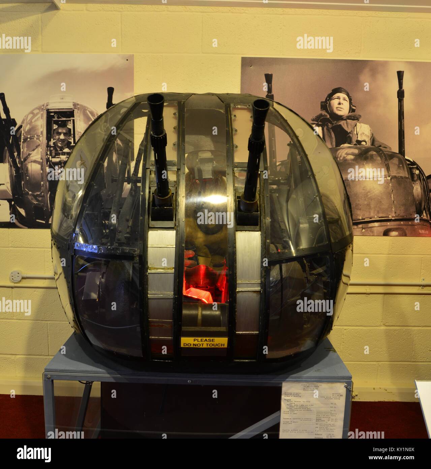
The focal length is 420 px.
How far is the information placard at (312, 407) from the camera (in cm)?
166.7
